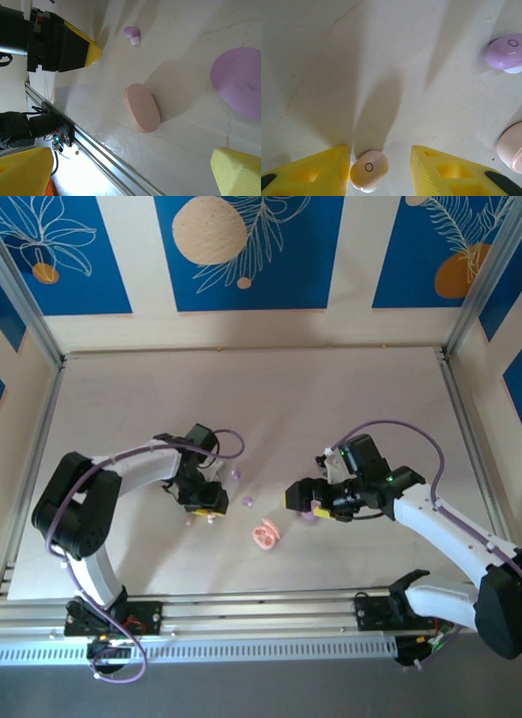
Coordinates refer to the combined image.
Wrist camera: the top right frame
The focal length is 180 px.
what depth is the table near 322,47 at
Give it in cm.

The table near 322,47 sits about 6.4 centimetres away.

what depth is the purple bud near 506,54 at
Give it in cm.

The purple bud near 506,54 sits about 7.9 centimetres away.

what depth is the pink bud near 369,175 at
Give it in cm.

The pink bud near 369,175 sits about 8.9 centimetres away.

